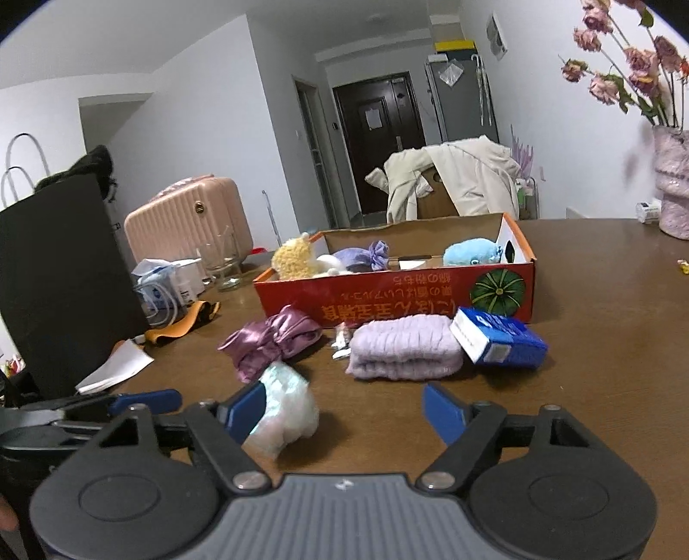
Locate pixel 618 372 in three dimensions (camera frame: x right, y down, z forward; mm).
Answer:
(237, 53, 199)

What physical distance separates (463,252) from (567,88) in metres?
1.20

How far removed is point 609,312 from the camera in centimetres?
27.2

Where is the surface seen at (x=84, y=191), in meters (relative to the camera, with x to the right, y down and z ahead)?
(-0.434, -0.200, 0.369)

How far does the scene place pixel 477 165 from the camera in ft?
3.33

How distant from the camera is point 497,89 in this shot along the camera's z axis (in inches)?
77.42

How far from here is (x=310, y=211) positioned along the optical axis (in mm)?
3214

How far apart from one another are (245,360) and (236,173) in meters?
2.96

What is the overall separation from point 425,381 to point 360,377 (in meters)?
0.06

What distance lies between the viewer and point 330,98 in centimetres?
395.4

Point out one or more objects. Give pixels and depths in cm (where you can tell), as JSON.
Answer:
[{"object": "purple satin scrunchie", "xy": [271, 340], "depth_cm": 30.0}, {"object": "yellow plush", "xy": [295, 257], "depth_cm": 39.8}, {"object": "black bag", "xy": [60, 275]}, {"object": "red cardboard box", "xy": [387, 297], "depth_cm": 33.7}, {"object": "blue-and-white carton", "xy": [499, 340], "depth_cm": 21.7}, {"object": "blue plush", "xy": [471, 252], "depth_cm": 42.4}]

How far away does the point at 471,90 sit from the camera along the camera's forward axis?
7.401ft

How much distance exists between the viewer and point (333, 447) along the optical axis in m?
0.23

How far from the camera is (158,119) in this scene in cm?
258.6

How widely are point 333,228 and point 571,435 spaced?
13.022ft

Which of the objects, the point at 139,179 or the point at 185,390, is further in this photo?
the point at 139,179

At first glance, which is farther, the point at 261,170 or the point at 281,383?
the point at 261,170

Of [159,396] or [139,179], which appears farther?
[139,179]
